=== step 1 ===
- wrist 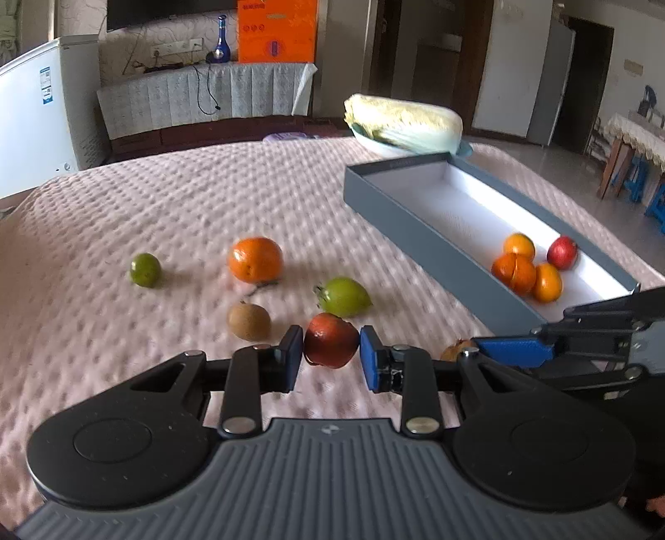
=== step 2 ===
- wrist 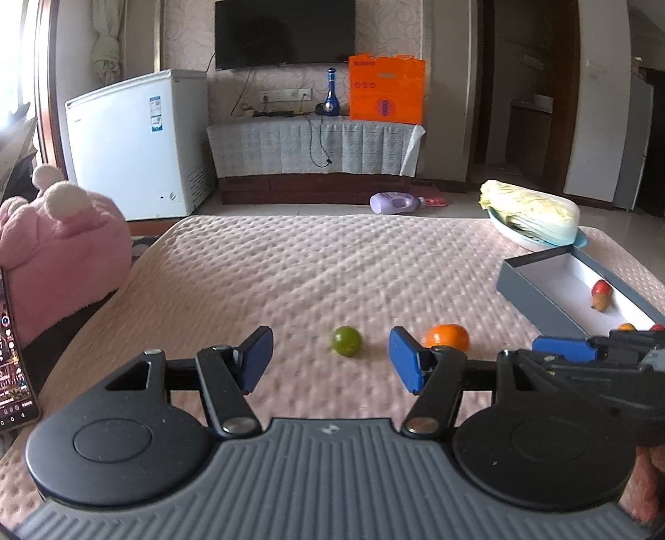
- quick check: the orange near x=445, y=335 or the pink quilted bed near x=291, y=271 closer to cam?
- the orange
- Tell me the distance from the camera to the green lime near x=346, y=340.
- roughly 26.4 centimeters
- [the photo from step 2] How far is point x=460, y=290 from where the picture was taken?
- roughly 35.9 centimeters
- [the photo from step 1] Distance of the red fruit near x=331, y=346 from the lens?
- roughly 15.3 centimeters
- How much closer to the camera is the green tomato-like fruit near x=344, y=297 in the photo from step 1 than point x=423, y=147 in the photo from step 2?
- 180.6 centimeters
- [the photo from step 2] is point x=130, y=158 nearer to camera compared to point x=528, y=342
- no
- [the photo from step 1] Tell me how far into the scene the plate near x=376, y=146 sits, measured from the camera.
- roughly 41.7 centimeters
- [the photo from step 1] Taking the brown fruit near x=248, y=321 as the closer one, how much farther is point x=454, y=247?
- roughly 3.4 centimeters
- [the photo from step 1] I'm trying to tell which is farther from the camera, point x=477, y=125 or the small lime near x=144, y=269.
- point x=477, y=125
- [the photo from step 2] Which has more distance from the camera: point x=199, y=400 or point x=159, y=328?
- point x=159, y=328
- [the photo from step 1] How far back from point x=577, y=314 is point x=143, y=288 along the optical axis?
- roughly 8.2 centimeters
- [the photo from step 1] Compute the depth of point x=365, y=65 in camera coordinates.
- roughly 185.7 centimeters
